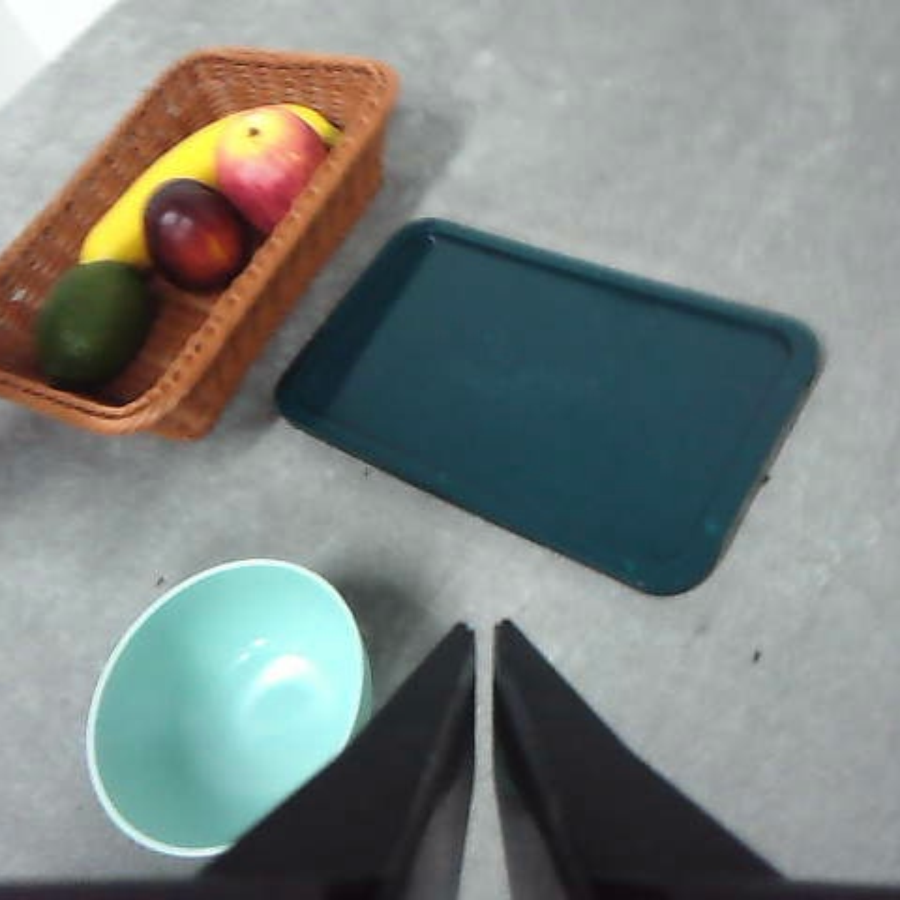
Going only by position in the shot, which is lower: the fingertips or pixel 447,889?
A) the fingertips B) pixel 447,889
B) pixel 447,889

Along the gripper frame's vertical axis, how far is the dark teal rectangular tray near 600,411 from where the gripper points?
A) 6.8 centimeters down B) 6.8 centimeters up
A) 6.8 centimeters down

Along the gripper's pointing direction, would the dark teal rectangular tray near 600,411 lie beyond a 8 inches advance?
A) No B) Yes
B) Yes

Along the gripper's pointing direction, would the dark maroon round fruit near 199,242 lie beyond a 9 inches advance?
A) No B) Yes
B) Yes

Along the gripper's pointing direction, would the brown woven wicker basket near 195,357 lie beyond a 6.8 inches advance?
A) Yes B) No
A) Yes

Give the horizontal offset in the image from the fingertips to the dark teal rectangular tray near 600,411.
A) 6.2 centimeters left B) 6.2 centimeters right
B) 6.2 centimeters right

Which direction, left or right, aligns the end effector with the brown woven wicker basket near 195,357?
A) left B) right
A) left

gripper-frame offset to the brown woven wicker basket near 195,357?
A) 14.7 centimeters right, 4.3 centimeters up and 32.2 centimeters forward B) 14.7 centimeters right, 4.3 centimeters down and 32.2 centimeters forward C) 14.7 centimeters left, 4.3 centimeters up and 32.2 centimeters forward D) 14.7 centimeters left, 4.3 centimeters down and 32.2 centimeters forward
D) 14.7 centimeters left, 4.3 centimeters down and 32.2 centimeters forward

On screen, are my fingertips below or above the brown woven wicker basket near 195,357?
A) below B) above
A) below

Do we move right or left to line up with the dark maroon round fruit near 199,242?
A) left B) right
A) left

